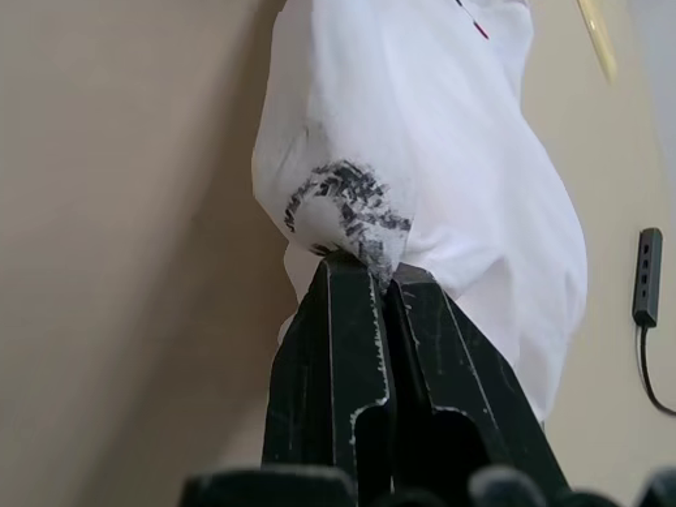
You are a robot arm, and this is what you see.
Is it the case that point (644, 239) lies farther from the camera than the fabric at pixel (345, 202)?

Yes.

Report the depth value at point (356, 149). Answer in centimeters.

About 8.4 centimeters.

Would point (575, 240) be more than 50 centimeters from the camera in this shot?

No.

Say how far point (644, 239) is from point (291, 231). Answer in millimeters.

About 509 millimeters.

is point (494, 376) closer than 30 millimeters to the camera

No.

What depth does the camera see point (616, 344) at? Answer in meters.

About 0.411 meters.

